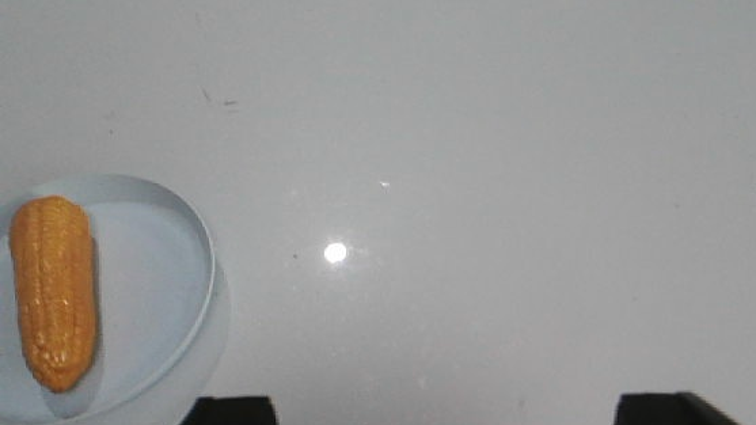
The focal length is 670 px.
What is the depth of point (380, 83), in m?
0.538
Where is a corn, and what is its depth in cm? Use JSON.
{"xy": [49, 232], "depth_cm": 42.0}
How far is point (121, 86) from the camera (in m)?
0.541
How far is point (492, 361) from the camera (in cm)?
41.7
